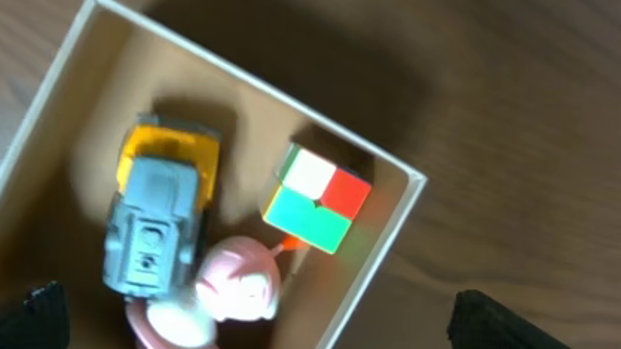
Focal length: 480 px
How far away from the fingertips is the coloured cube seen at (x=321, y=193)? Tell me briefly. -> Around 0.198 meters to the coloured cube seen at (x=321, y=193).
